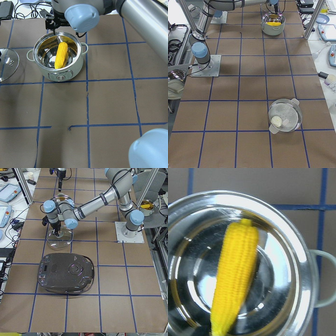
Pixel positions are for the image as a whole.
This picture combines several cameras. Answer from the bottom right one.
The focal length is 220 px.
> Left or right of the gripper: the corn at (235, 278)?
I'd say left.
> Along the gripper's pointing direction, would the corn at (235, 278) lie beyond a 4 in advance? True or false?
True.
